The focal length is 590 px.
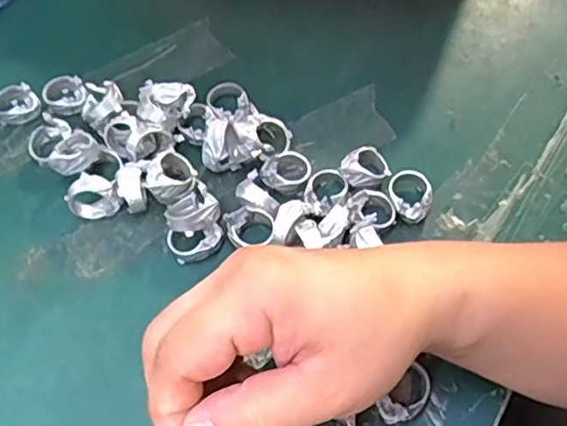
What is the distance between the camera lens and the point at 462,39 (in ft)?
1.26

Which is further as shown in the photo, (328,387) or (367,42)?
(367,42)

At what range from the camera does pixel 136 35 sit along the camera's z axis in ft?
1.33

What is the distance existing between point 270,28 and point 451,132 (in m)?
0.14

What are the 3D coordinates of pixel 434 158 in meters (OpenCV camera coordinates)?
(0.088, -0.032, 0.341)

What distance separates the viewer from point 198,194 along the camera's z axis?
0.33 m

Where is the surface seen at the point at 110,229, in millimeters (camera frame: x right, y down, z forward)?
(-98, 9, 338)

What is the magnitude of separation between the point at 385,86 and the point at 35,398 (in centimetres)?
26.5

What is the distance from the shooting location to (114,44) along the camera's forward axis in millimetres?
405

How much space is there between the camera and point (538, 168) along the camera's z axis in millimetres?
334

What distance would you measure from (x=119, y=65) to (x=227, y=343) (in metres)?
0.26

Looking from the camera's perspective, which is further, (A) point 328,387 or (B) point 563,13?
(B) point 563,13

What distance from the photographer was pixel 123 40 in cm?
40.6

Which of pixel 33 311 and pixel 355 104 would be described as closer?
pixel 33 311

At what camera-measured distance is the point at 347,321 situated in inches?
7.83

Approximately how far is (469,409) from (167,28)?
1.006ft

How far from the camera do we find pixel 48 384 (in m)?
0.30

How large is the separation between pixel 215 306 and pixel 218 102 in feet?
0.67

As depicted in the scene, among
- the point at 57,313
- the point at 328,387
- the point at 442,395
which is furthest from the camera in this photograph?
the point at 57,313

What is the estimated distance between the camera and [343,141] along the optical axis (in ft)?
1.16

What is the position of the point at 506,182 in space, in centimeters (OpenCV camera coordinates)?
(12.7, -1.8, 33.2)

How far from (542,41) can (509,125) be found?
2.87 inches

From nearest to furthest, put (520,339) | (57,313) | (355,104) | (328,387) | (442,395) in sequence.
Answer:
(328,387)
(520,339)
(442,395)
(57,313)
(355,104)
